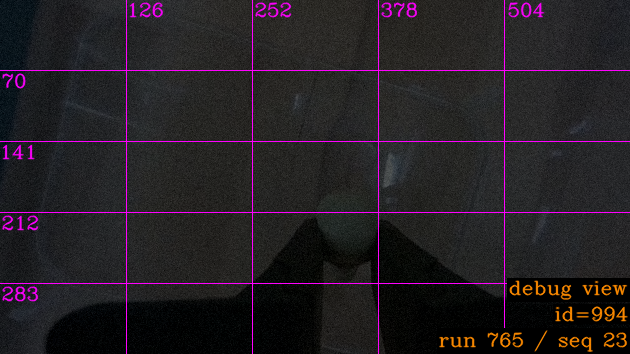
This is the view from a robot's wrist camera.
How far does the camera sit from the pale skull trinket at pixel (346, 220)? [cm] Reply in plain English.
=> Seen from the camera, the pale skull trinket at pixel (346, 220) lies at a depth of 9.4 centimetres.
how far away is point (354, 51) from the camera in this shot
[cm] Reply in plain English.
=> The camera sees point (354, 51) at a depth of 13.4 centimetres.
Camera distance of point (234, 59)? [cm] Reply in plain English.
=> The depth of point (234, 59) is 13.1 centimetres.
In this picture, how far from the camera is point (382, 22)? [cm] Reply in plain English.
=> Measured from the camera, point (382, 22) is 13.4 centimetres away.
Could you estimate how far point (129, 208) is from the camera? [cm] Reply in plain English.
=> Point (129, 208) appears at a camera distance of 13.4 centimetres.
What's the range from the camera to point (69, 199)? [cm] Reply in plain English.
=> The estimated depth of point (69, 199) from the camera is 13.2 centimetres.
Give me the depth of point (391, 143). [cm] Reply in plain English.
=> The camera sees point (391, 143) at a depth of 13.8 centimetres.
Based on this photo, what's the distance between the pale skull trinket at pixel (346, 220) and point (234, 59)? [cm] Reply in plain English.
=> The pale skull trinket at pixel (346, 220) and point (234, 59) are 8.4 centimetres apart.
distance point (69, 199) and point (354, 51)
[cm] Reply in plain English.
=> The straight-line distance between point (69, 199) and point (354, 51) is 13.5 centimetres.
